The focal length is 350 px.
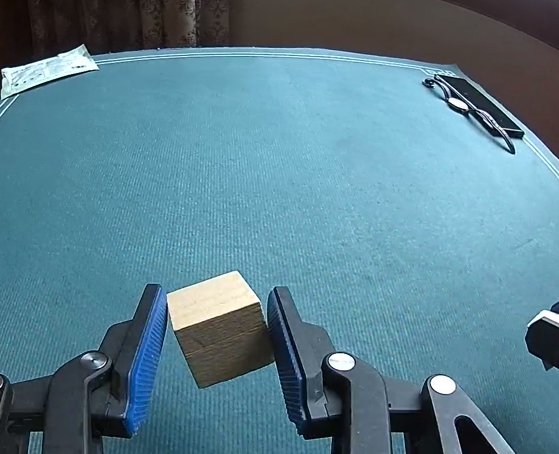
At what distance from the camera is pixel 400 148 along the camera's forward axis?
325 mm

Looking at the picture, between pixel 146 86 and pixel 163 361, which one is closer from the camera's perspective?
pixel 163 361

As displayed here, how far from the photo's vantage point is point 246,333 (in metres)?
0.10

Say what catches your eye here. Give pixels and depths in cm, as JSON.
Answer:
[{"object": "cube", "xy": [218, 335], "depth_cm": 10.2}, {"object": "table", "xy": [271, 171], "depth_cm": 27.5}]

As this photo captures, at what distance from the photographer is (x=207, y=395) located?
0.497 feet

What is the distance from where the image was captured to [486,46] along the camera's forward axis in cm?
59.6

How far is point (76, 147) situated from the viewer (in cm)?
27.1

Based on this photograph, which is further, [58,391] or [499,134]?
[499,134]

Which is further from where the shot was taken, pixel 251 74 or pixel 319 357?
pixel 251 74

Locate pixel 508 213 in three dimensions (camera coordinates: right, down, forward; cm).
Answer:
(22.0, -0.8, 27.8)

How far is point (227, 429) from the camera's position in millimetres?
141

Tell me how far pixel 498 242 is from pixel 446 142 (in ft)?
0.47

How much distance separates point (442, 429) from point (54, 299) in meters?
0.20

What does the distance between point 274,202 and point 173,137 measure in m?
0.12

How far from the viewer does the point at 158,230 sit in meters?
0.22

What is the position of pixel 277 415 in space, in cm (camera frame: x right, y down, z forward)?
(0.3, 9.0, 14.9)

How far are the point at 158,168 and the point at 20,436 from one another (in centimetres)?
23.4

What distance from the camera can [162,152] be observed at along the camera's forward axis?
277mm
